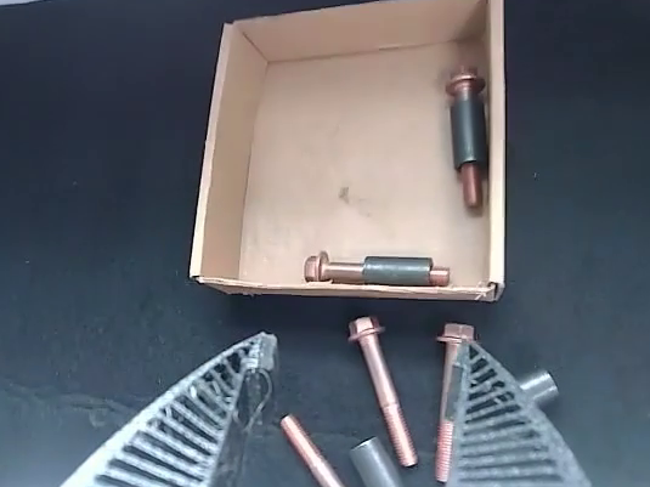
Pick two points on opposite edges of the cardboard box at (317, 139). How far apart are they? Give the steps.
Real span ~ 15.4 cm
Edge pixels: (206, 137), (505, 144)
Span in pixels = sqrt((505 - 206)**2 + (144 - 137)**2) = 299 px
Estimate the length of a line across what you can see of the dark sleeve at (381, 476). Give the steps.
Real span ~ 1.8 cm
Edge pixels: (365, 485), (396, 469)
Span in pixels = sqrt((396 - 365)**2 + (485 - 469)**2) = 35 px
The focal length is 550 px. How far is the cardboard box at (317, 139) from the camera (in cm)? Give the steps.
Distance from the camera = focal length * real span / span in pixels = 550 * 15.4 / 299 = 28.3 cm
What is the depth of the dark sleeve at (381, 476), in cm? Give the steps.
Distance from the camera = focal length * real span / span in pixels = 550 * 1.8 / 35 = 28.3 cm
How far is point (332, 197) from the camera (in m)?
0.317
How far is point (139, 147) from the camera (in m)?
0.383
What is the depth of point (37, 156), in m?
0.417
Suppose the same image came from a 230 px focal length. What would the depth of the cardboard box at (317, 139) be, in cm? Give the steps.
Distance from the camera = focal length * real span / span in pixels = 230 * 15.4 / 299 = 11.8 cm
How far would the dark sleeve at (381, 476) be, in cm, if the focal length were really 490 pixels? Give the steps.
Distance from the camera = focal length * real span / span in pixels = 490 * 1.8 / 35 = 25.2 cm
